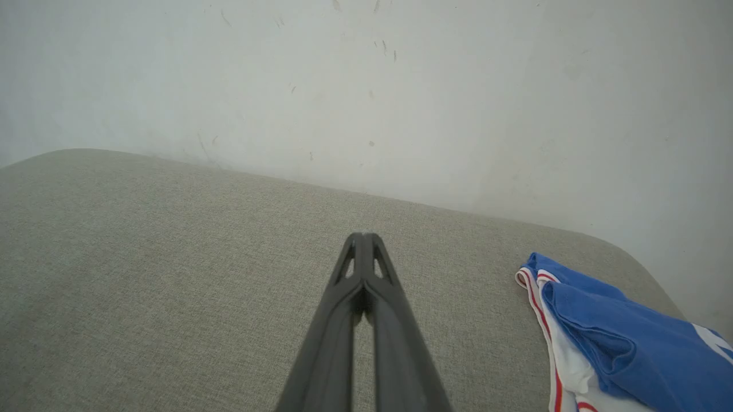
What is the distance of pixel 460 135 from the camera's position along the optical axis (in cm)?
49.3

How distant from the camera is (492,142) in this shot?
486mm

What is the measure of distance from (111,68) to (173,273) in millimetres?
604

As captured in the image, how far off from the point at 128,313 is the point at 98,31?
648 mm

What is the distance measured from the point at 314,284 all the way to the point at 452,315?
0.13 m

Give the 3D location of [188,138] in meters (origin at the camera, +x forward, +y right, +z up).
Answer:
(0.641, -0.403, 0.150)

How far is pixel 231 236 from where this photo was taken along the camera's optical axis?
1.065 feet

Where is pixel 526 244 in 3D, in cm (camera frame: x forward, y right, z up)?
(38.4, 22.2, -5.5)

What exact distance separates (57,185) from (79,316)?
30.4 cm

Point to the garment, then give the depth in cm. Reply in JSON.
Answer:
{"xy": [624, 343], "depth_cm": 19.3}

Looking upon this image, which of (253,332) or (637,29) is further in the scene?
(637,29)

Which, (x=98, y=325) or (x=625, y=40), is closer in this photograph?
(x=98, y=325)

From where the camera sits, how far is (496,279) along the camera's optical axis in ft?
1.02

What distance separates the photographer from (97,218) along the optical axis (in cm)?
33.4

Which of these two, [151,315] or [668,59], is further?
[668,59]

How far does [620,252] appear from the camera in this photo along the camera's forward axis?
16.16 inches

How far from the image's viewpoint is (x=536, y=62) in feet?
1.34

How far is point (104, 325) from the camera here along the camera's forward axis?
22.4cm
